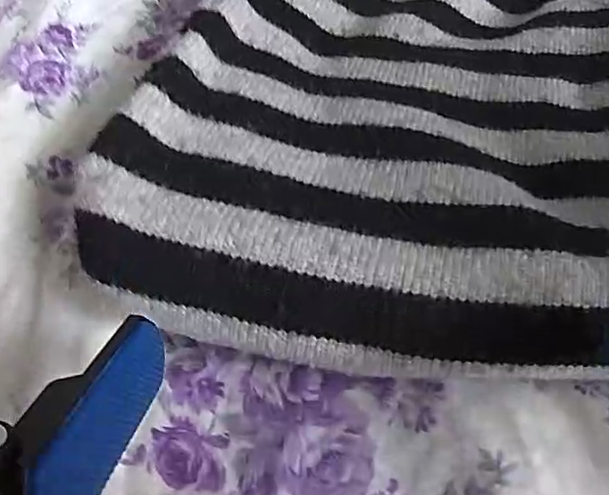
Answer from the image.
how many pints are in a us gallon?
there are 8 us pints in a us gallon.
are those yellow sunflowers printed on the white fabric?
no, they're purple flowers
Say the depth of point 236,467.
The camera is 0.131 m from point 236,467.
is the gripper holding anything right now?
it doesn't look like it's holding anything, though its tip is right by the edge of the striped knit.
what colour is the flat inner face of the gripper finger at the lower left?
blue
